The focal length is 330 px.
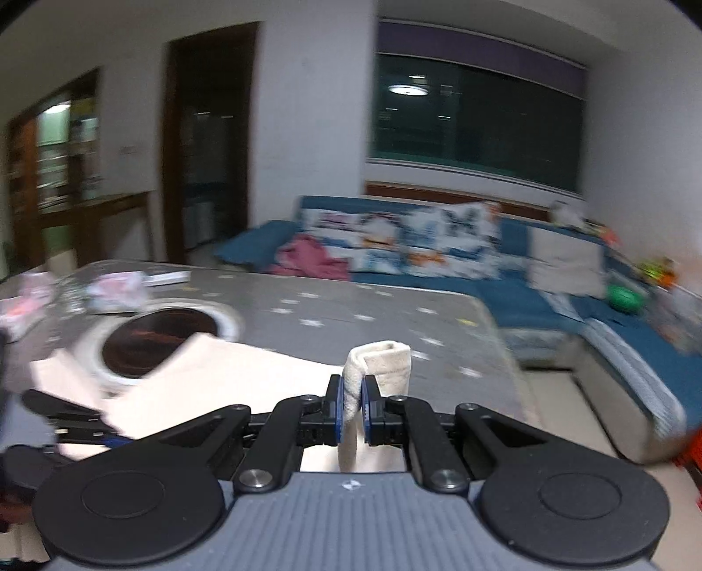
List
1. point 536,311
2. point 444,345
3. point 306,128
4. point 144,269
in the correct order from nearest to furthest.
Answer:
point 444,345, point 144,269, point 536,311, point 306,128

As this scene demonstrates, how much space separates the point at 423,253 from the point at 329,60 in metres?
1.454

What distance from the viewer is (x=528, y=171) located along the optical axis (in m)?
2.470

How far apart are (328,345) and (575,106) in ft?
10.823

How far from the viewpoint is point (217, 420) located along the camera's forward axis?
81 millimetres

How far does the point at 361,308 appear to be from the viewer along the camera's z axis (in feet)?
2.091

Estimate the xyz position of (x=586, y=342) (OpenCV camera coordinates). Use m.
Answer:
(1.221, 0.196, 1.360)

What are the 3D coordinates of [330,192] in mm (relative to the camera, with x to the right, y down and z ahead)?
(-142, -757, 2112)

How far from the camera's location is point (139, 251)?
2377 millimetres

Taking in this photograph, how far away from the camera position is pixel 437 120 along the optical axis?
242.5 cm

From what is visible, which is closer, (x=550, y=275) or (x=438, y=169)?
(x=550, y=275)

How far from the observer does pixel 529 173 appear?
2476 millimetres

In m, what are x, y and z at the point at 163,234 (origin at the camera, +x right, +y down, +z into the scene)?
(-1.548, -0.578, 2.329)

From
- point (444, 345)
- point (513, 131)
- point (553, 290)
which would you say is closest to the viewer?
point (444, 345)

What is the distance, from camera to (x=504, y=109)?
228.2 cm

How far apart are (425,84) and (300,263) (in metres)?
2.015

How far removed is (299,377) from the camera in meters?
0.417

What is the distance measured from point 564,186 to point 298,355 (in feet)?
10.173

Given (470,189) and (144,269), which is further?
(470,189)

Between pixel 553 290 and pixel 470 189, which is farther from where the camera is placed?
pixel 470 189

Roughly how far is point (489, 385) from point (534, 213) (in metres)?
2.225

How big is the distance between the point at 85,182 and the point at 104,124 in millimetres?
564

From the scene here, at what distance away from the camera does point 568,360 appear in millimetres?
1459
